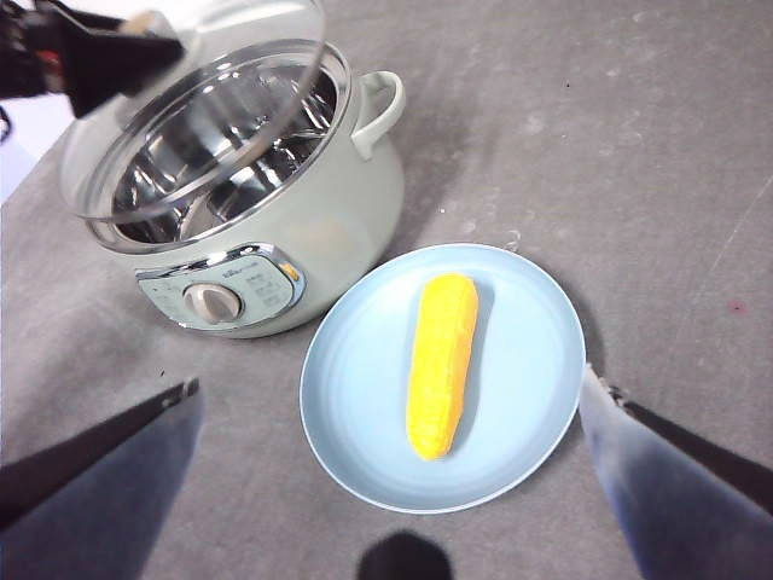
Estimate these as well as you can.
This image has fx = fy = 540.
Operator: Relative position in the image: is the lid right or left of the corn?
1: right 2: left
Robot: 2
Operator: Moving the lid toward the corn: up or down, as seen in the picture?
1: up 2: down
Robot: 2
Operator: Vertical direction only, in the image: which way is the lid from the plate at 527,361, up or down?
1: down 2: up
Robot: 2
